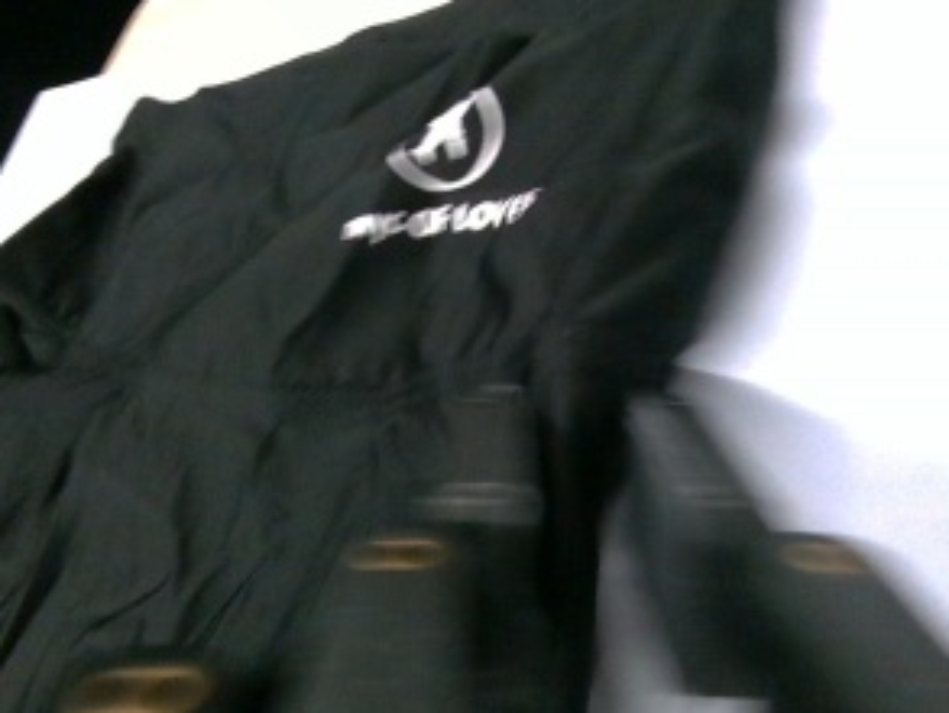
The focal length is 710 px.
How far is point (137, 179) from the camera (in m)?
0.287
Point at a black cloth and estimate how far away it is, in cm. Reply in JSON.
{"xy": [267, 299], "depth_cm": 21.3}
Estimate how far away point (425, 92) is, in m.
0.216
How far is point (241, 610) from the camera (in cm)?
17.5
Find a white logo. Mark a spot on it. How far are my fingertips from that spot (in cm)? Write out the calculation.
Where the fingertips would meet: pixel (556, 429), depth ≈ 11.2 cm
White logo: pixel (448, 137), depth ≈ 20.1 cm
Ahead = object depth - fingertip depth = 20.1 - 11.2 = 8.9 cm
Right of the fingertips ≈ -2.4 cm
Down from the fingertips ≈ -7.8 cm
Total distance = √(ahead² + right² + down²) = √(8.9² + (-2.4)² + (-7.8)²) = 12.1 cm
